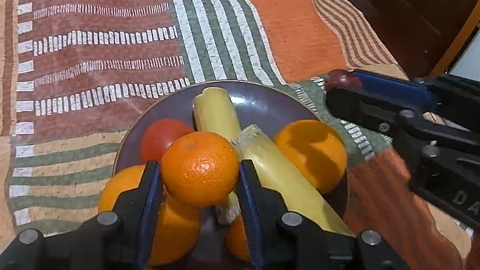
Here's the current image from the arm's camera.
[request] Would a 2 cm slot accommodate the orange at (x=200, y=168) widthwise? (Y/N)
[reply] N.
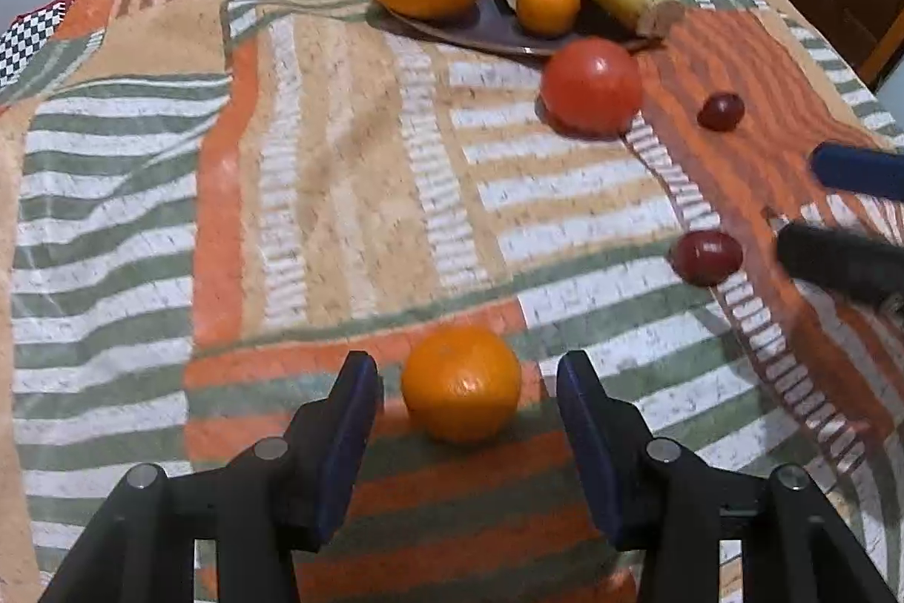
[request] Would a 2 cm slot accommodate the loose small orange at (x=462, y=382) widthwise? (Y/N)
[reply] N.
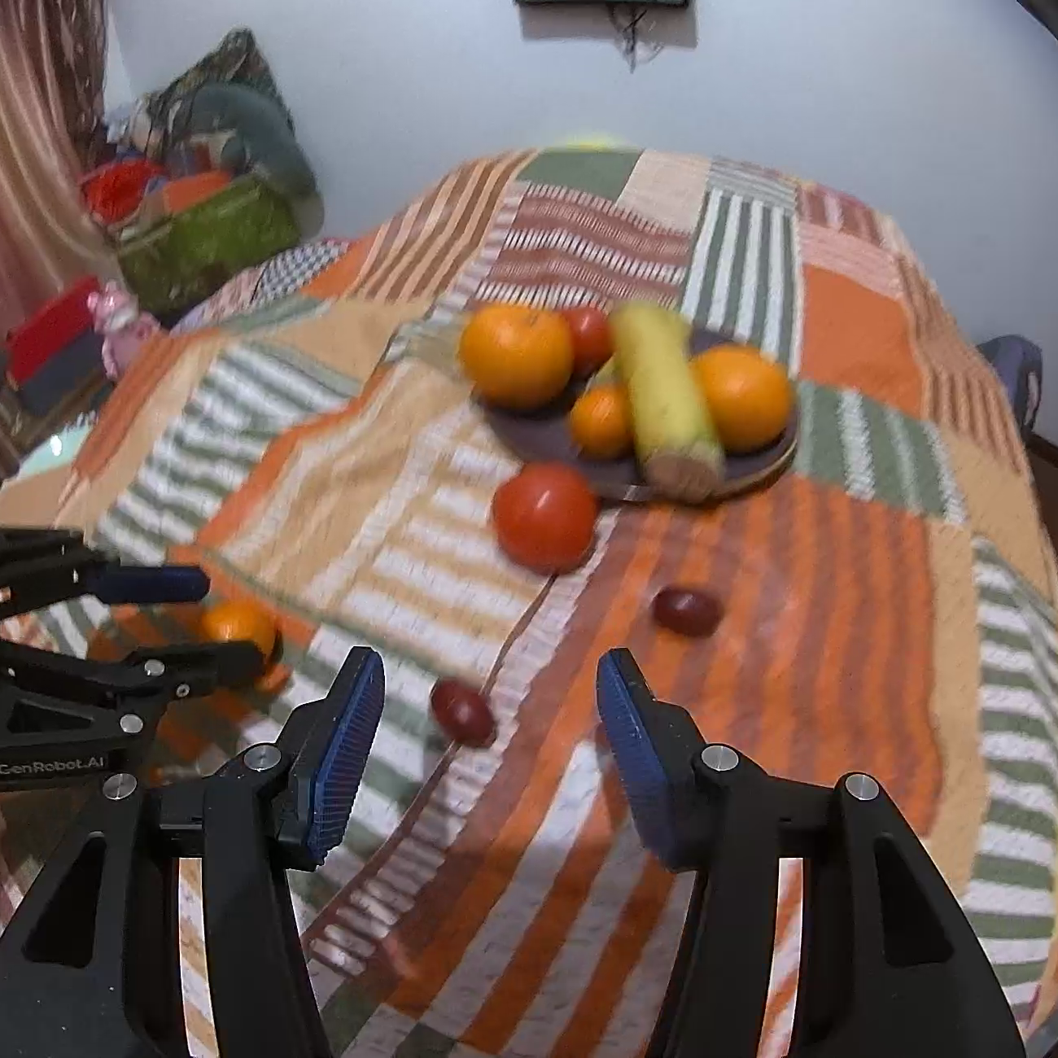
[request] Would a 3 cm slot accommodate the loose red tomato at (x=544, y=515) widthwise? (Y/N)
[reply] N.
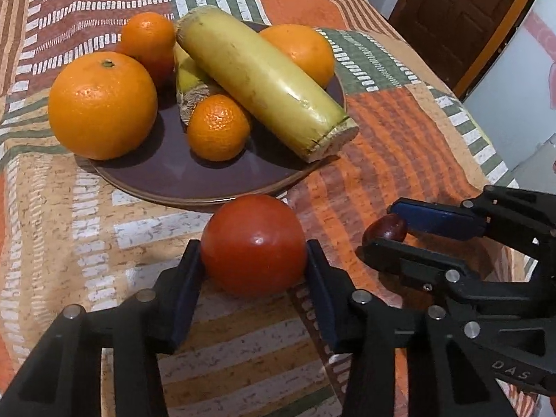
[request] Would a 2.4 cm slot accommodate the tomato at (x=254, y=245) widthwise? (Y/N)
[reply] N.
